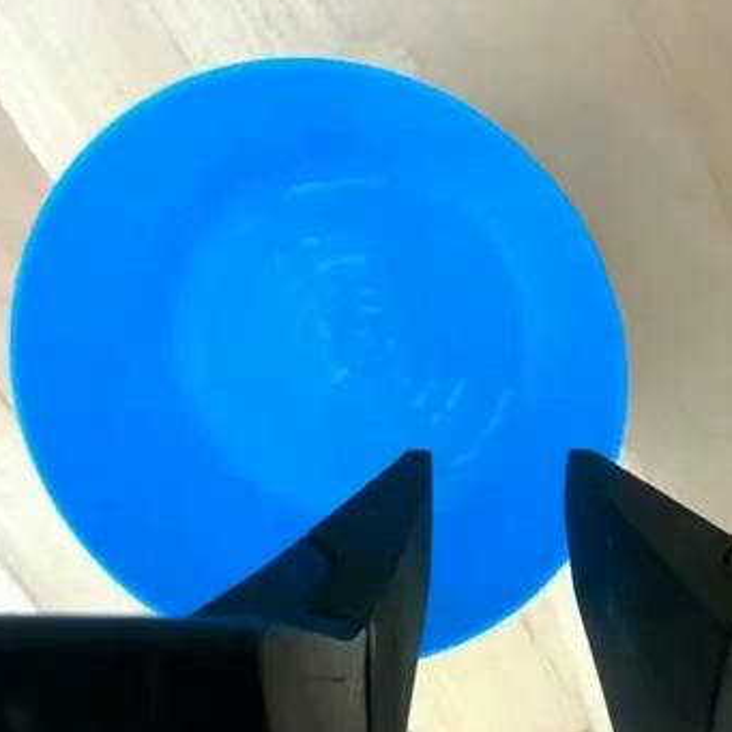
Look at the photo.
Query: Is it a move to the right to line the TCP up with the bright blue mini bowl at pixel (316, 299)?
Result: No
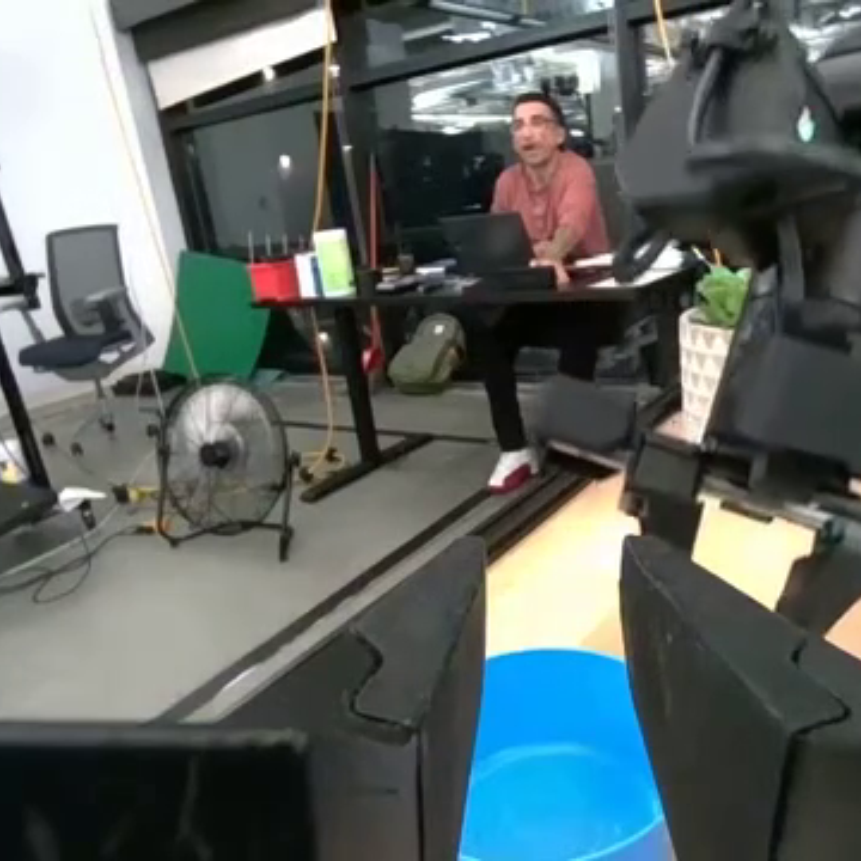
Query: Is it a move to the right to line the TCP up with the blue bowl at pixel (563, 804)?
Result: Yes
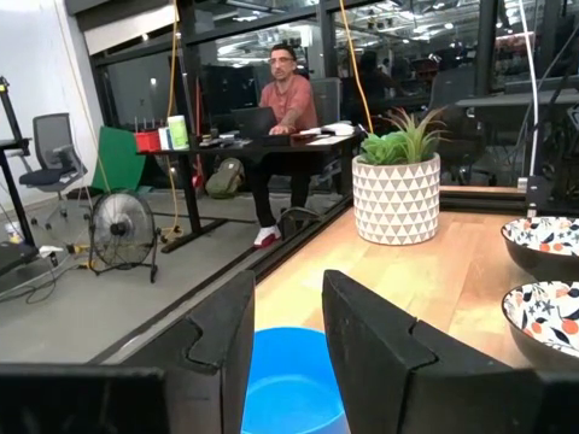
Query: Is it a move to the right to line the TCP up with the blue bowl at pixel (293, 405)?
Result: Yes
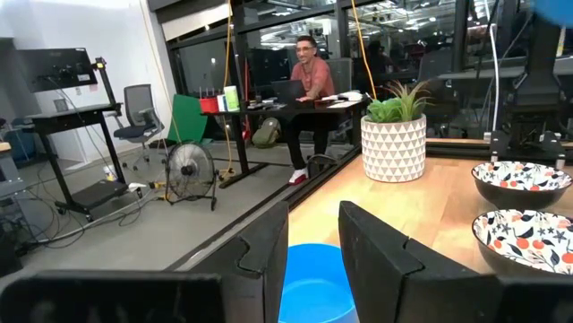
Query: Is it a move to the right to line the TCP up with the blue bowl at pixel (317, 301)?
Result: Yes
